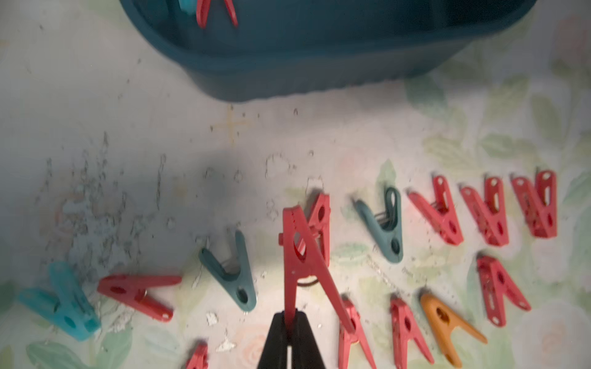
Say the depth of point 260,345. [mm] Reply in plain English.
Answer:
Around 167 mm.
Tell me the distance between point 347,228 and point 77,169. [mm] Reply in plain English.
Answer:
It comes to 215 mm.
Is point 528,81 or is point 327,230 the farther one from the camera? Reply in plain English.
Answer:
That would be point 528,81.
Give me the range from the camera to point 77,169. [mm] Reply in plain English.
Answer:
It's about 157 mm away.
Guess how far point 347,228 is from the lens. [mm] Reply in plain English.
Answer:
Roughly 174 mm.
